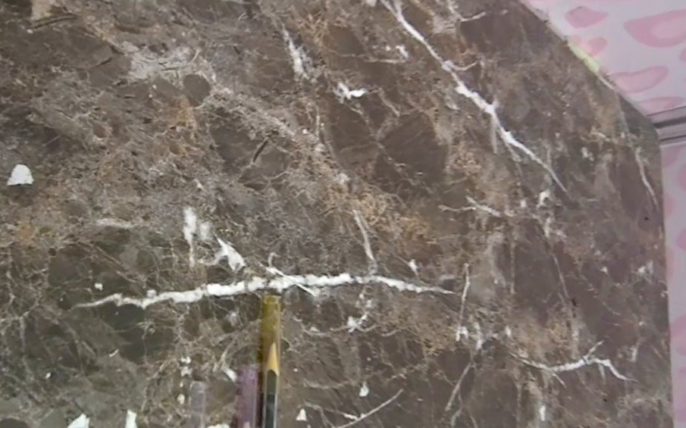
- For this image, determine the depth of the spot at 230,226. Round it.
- 0.26 m.
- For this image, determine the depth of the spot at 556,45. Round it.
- 0.59 m.
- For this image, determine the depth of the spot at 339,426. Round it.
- 0.31 m.
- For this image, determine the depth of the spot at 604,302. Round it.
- 0.60 m.
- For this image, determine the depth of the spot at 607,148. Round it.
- 0.66 m.
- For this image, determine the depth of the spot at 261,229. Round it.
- 0.28 m.
